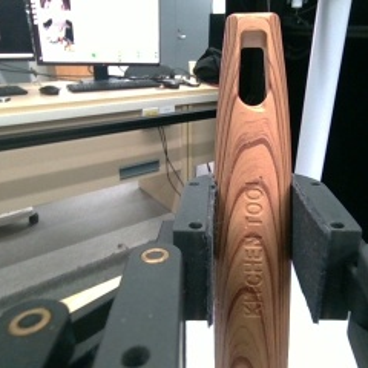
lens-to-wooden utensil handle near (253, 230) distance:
103 mm
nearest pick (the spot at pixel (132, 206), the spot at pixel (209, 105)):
The spot at pixel (209, 105)
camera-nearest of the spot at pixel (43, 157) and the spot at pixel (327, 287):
The spot at pixel (327, 287)
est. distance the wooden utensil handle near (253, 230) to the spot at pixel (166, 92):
1529 mm
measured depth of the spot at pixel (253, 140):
101 mm
